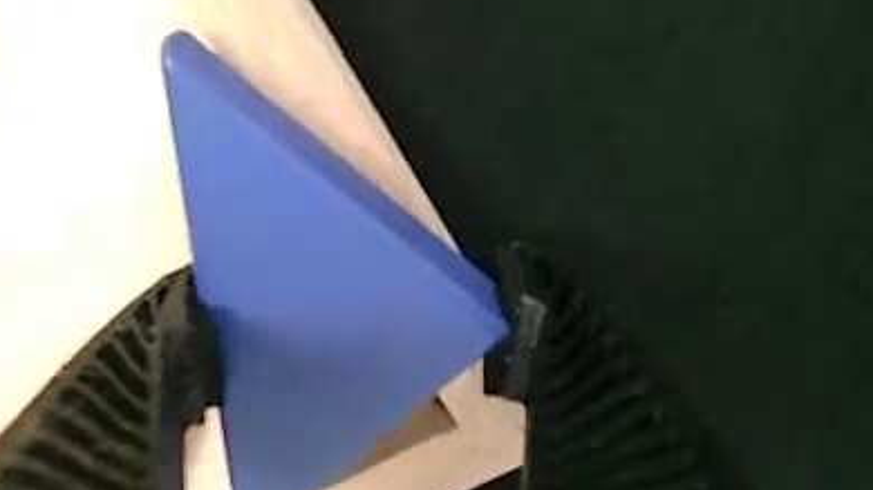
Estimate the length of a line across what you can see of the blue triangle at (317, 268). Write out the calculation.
Real size ≈ 3.0 cm
Endpoints: (199, 288), (450, 247)
Apparent size = sqrt((450 - 199)^2 + (288 - 247)^2) = 254 px
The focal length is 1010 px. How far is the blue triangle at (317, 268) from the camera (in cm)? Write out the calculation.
Distance = focal length * real size / apparent size = 1010 * 3.0 / 254 = 11.9 cm
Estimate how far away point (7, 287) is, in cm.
12.9
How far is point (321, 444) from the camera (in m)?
0.125
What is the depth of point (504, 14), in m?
0.117
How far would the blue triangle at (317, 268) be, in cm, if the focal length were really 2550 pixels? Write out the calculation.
Distance = focal length * real size / apparent size = 2550 * 3.0 / 254 = 30.1 cm
